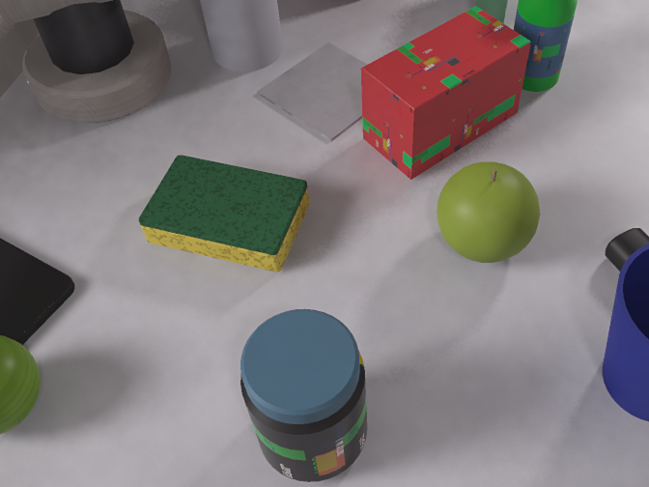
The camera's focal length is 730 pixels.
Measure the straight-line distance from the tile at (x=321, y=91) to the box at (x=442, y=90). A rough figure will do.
15cm

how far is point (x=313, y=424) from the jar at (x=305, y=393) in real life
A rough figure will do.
2cm

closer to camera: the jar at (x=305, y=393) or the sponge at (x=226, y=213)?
The jar

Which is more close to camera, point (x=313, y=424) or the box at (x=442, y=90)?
Point (x=313, y=424)

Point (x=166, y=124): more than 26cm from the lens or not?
Yes

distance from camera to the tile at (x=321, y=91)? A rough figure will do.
65cm

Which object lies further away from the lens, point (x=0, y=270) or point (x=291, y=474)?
Point (x=0, y=270)

